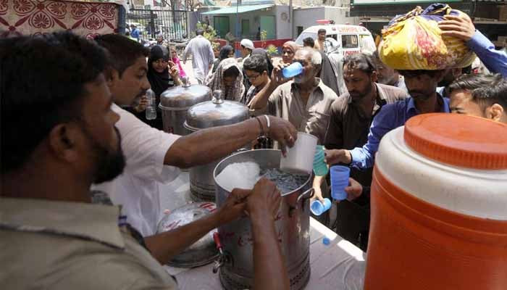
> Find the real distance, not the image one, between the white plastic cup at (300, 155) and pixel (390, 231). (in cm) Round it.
44 centimeters
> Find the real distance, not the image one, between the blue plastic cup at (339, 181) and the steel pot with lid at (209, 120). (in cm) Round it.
70 centimeters
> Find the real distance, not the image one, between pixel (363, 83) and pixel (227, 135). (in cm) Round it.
111 centimeters
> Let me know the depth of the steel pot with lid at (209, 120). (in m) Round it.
1.96 meters
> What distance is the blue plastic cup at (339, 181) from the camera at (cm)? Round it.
163 centimeters
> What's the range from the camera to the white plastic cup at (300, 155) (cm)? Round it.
138 centimeters
